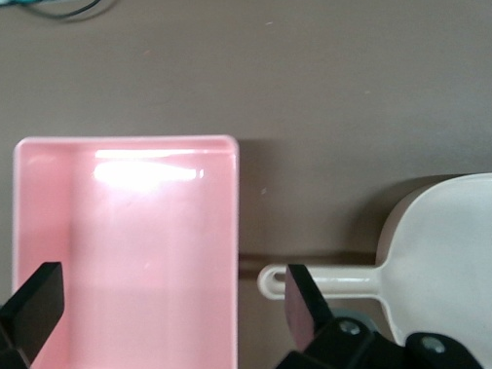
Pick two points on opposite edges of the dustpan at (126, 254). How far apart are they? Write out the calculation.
Real size ≈ 25.5 cm
Endpoints: (14, 254), (236, 254)
Size in the image = 236 − 14 = 222 px
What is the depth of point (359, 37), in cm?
45.3
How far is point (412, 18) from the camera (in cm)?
44.4
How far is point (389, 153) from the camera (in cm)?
44.0
